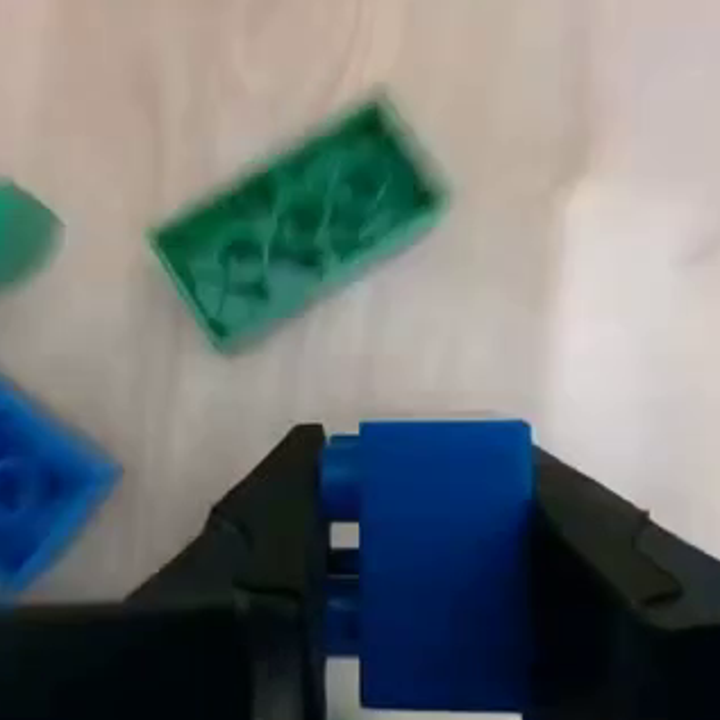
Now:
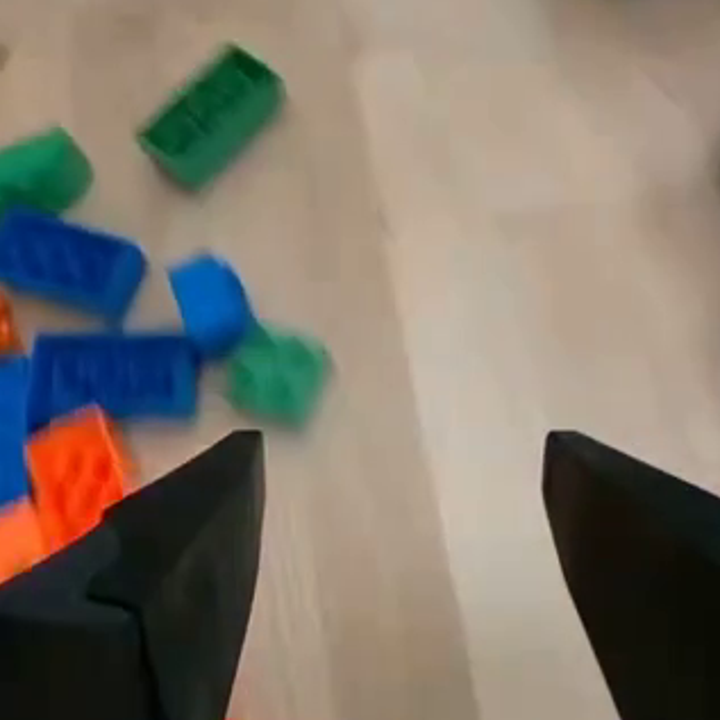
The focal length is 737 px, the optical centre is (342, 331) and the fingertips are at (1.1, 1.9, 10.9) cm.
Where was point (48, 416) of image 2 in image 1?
out of view
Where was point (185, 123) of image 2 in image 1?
[247, 226]
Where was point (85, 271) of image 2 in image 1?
out of view
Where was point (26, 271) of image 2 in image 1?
out of view
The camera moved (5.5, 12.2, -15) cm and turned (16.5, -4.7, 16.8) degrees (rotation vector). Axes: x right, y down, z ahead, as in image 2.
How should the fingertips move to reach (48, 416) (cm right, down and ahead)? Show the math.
Same point in image 1: out of view, so can't triangulate
Estimated depth ≈ 28.1 cm
Right of the camera = (x − centre x) × depth / focal length = (48 − 342) × 28.1 / 737 = -11.2 cm
Down from the camera = (y − centre y) × depth / focal length = (416 − 331) × 28.1 / 737 = 3.2 cm
From the fingertips = (right, down, depth) − fingertips = (-11.2, 3.2, 28.1) − (1.1, 1.9, 10.9) = (-12.3, 1.3, 17.2) cm
Is that point where the fingertips would close? no
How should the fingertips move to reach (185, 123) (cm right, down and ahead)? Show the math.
Same point in image 1: (247, 226)
Lens distortion: small
With the camera's turn undone = (247, 226) rotated by (-16.5, 4.7, -16.8) degrees = (312, 460)
Shift in y = 460 − 123 = 337 px
Pixels from centre = 460 − 331 = 129 px
Depth = (focal length × move down − pixels from centre × move ahead) / shift = (737 × 12.2 − 129 × (-15)) / 337 = (8991.4 − (-1935)) / 337 = 10926.4 / 337 = 32.4 cm
Right of the camera = (x − centre x) × depth / focal length = (185 − 342) × 32.4 / 737 = -6.9 cm
Down from the camera = (y − centre y) × depth / focal length = (123 − 331) × 32.4 / 737 = -9.1 cm
From the fingertips = (right, down, depth) − fingertips = (-6.9, -9.1, 32.4) − (1.1, 1.9, 10.9) = (-8.0, -11.0, 21.5) cm
Is that point where the fingertips would close? no
